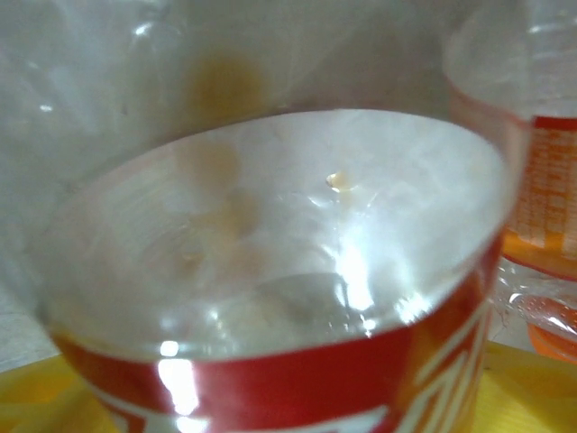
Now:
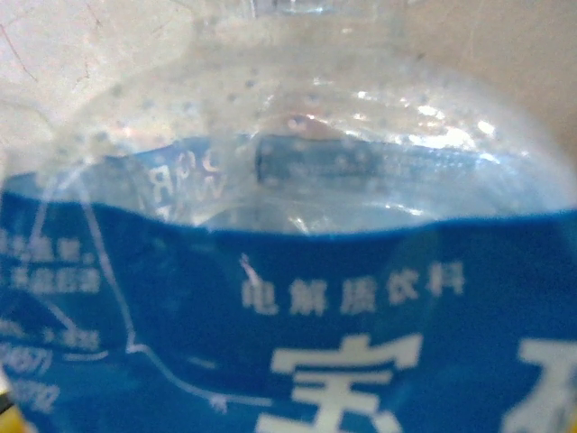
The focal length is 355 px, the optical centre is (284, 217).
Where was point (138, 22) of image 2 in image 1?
out of view
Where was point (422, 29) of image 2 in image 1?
out of view
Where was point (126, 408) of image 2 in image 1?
on the gripper
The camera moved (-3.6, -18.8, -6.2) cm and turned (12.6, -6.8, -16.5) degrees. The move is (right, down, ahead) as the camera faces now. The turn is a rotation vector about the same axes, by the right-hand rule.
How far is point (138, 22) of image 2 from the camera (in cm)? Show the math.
Same point in image 1: out of view, so can't triangulate
Estimated depth ≈ 7.1 cm
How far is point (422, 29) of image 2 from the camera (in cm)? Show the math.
Same point in image 1: out of view, so can't triangulate
Estimated depth ≈ 7.3 cm
